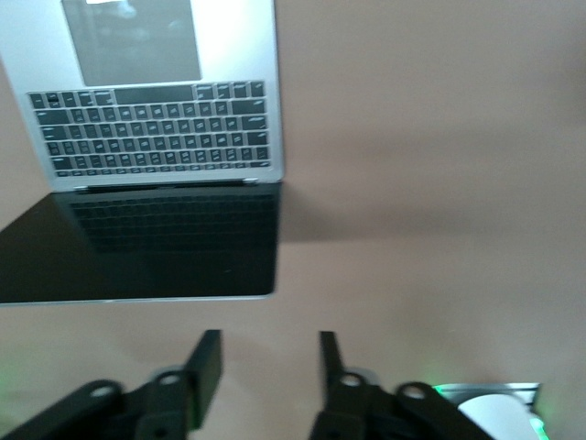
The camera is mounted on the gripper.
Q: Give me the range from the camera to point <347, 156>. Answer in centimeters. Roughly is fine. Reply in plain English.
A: Looks like 44 centimetres.
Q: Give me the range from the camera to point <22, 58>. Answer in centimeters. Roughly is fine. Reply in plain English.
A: Looks like 39 centimetres.
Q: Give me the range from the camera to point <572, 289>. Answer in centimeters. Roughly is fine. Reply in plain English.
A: Looks like 53 centimetres.
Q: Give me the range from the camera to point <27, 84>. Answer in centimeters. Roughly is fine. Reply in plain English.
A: Looks like 40 centimetres.
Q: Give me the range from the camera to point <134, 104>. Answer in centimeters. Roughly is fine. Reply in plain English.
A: Looks like 41 centimetres.
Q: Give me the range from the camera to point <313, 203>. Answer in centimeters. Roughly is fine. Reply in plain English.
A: Looks like 47 centimetres.
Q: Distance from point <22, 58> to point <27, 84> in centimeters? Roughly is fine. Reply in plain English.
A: Roughly 3 centimetres.
